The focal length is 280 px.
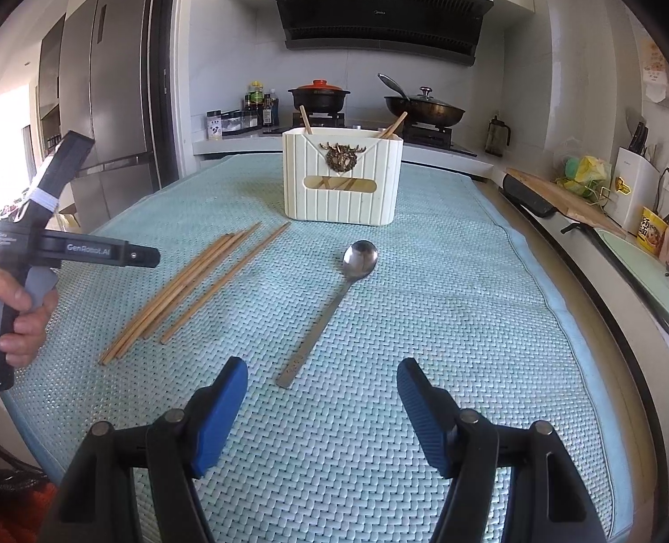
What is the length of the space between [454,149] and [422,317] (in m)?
0.837

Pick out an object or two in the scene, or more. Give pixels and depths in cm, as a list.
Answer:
- cream ribbed utensil box [342, 202]: 37.0 cm
- long steel spoon [332, 307]: 24.3 cm

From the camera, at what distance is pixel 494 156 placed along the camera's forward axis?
1005 mm

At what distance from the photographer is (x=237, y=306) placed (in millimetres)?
229

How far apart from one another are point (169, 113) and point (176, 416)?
1.029 metres

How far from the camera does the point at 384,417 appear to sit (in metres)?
0.156

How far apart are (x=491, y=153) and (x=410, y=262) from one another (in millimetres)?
1144

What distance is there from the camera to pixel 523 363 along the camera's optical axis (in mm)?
190

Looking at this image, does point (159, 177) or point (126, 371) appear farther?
point (159, 177)

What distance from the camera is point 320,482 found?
0.385 ft

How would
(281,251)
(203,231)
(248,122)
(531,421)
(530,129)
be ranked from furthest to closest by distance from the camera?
(248,122) → (530,129) → (203,231) → (281,251) → (531,421)

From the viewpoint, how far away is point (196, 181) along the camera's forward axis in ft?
1.902

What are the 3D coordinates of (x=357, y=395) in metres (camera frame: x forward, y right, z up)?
(0.169, 0.016, -0.082)

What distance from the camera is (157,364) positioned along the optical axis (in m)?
0.170

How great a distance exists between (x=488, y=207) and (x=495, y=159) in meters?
0.562

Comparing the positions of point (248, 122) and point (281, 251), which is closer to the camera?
point (281, 251)

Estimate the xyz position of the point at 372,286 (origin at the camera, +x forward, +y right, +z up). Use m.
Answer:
(0.272, 0.037, -0.015)

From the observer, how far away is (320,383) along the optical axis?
0.176 metres
